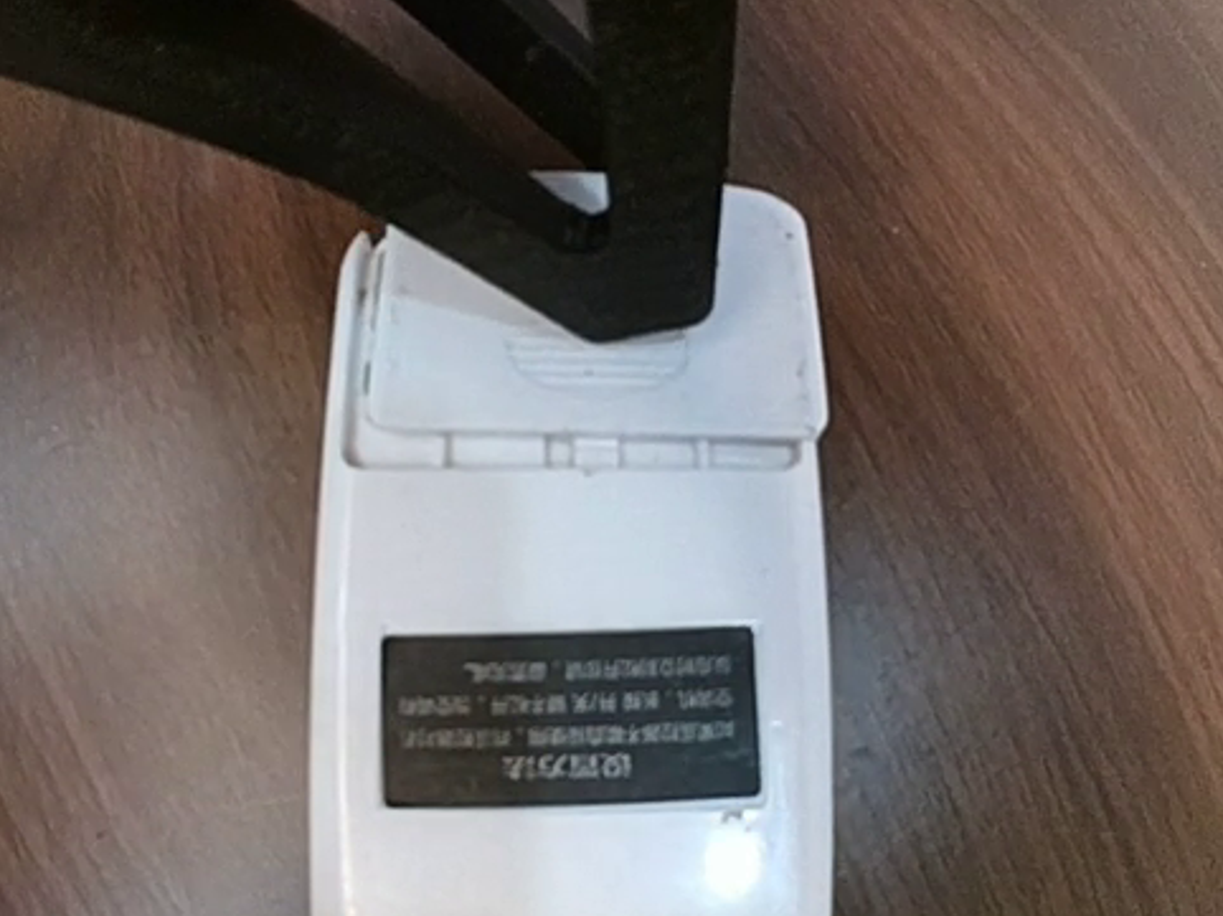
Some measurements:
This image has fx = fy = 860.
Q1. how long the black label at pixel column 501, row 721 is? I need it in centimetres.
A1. 3.6

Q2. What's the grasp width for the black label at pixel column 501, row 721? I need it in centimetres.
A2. 1.6

